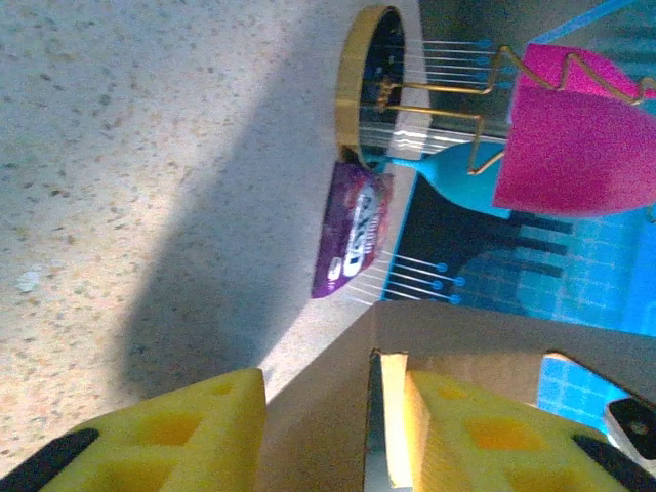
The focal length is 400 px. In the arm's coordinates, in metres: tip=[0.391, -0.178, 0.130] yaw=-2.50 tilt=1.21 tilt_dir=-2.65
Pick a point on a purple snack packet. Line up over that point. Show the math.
Purple snack packet: pixel (354, 231)
Going straight down, the gripper lands at: (0, 274)
Error right in the picture ~ 0.268 m
Error up in the picture ~ -0.139 m (as if seen from straight overhead; perspective puts the point's pixel above the landing spot)
Picture right, in the arm's axes = (cos(yaw), sin(yaw)) = (cos(-2.50), sin(-2.50)) = (-0.801, -0.598)
Picture up, in the arm's axes = (-sin(yaw), cos(yaw)) = (0.598, -0.801)
Move = error right * picture right + error up * picture up = 0.268 * (-0.801, -0.598) + (-0.139) * (0.598, -0.801) = (-0.298, -0.049) m
New position = tip + move = (0.391, -0.178) + (-0.298, -0.049) = (0.093, -0.227) m
Length of the move = sqrt((-0.298)**2 + (-0.049)**2) = 0.302 m
Lined up already (within 0.02 m)? 0.302 >= 0.02, so no
